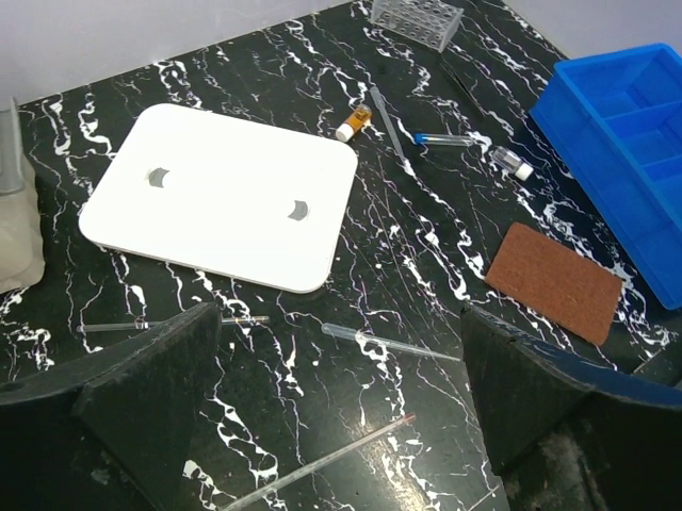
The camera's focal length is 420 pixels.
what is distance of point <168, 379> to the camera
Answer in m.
0.107 m
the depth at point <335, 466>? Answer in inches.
15.7 in
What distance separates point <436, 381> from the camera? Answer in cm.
44.1 cm
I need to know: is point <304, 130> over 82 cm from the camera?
No
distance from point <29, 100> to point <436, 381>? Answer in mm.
642 mm
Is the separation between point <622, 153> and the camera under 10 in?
No
